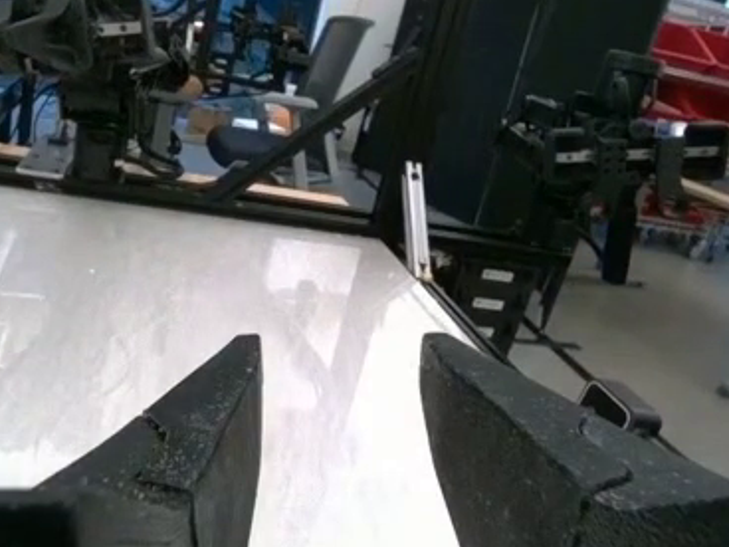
If I'm looking through this camera, how far away is point 652,476, in cm?
6.5 cm.
Tell me the distance between point 577,518 and point 123,337. (in cm)
43.3 cm.
How far away does point 276,478 sit from the point where this was shot, in cm?
36.3 cm.
